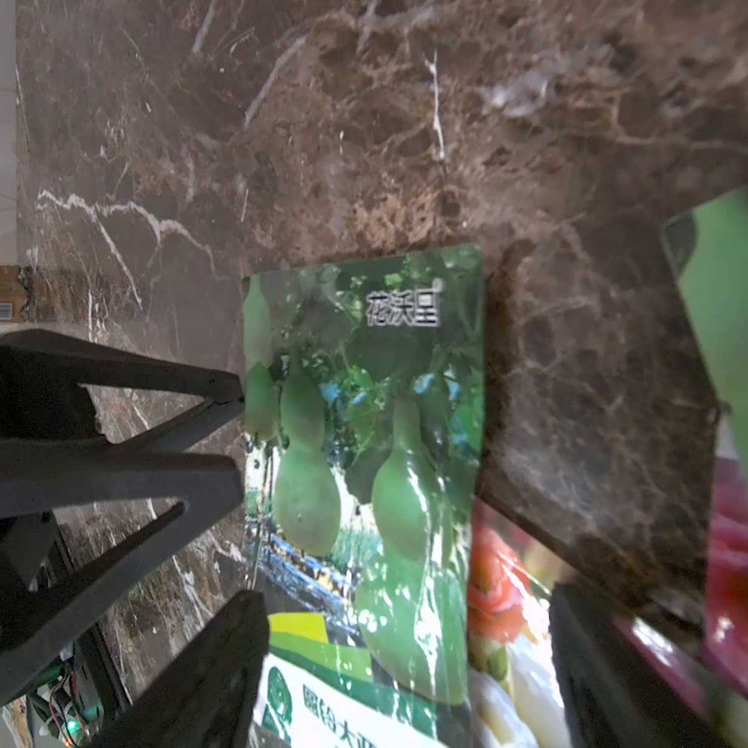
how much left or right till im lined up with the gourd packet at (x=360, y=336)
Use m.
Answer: left 0.015 m
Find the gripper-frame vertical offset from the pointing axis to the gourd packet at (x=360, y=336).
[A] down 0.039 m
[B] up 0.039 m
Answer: B
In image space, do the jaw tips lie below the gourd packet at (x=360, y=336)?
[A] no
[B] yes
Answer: B
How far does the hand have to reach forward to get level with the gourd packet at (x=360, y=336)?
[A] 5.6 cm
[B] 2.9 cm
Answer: A
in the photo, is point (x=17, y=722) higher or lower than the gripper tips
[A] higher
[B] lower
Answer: B
